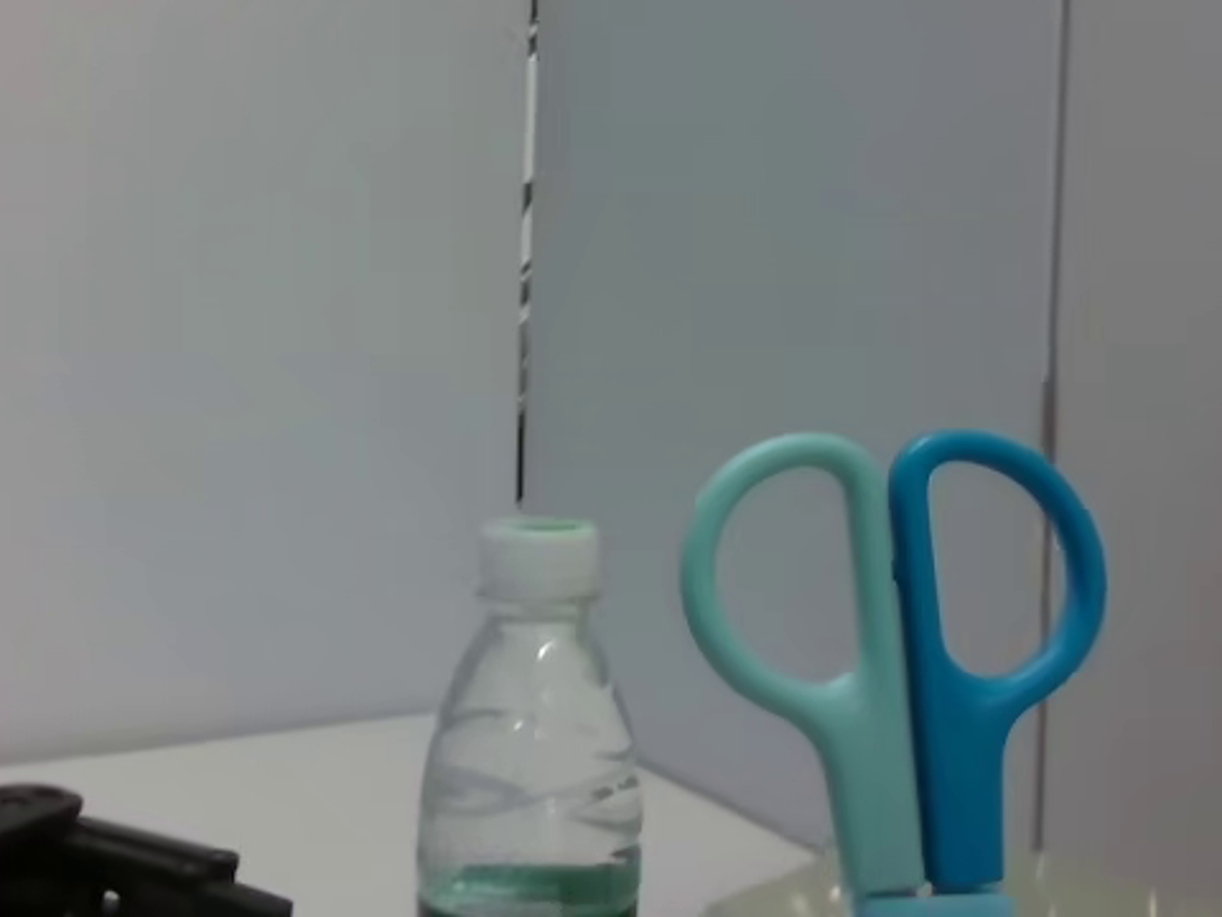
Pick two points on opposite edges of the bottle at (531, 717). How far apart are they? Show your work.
Real size ~ 4.9 cm
Opposite edges: (439, 717), (625, 717)
Size in pixels = 625 - 439 = 186 px
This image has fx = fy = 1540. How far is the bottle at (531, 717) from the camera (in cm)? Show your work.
Distance from the camera = focal length * real size / size in pixels = 1540 * 4.9 / 186 = 40.6 cm
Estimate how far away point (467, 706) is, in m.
0.406
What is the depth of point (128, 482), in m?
0.806
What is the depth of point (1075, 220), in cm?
56.6
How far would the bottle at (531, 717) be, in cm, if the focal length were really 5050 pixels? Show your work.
Distance from the camera = focal length * real size / size in pixels = 5050 * 4.9 / 186 = 133.0 cm
